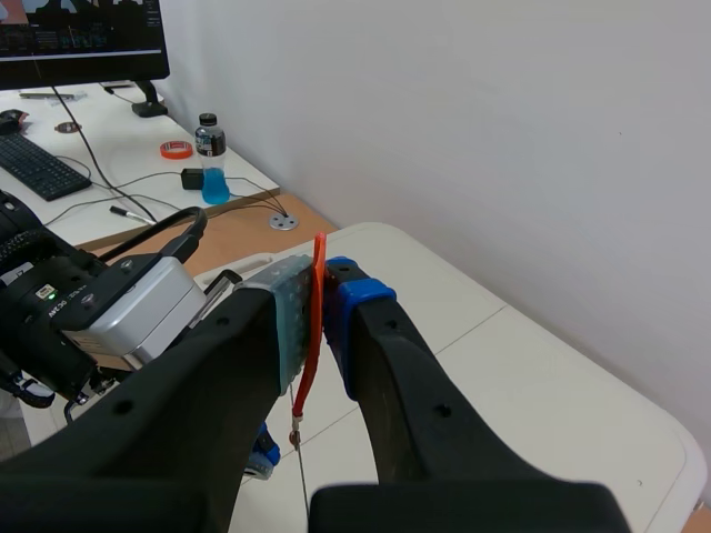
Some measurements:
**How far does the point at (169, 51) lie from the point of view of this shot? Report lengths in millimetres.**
1466 millimetres

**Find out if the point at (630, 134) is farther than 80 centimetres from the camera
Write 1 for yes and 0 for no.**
0

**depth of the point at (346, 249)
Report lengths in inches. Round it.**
26 inches

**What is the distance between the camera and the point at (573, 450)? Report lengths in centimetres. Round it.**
45 centimetres

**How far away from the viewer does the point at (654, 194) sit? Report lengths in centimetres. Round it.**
55 centimetres

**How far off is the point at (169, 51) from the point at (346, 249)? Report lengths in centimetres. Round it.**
124 centimetres

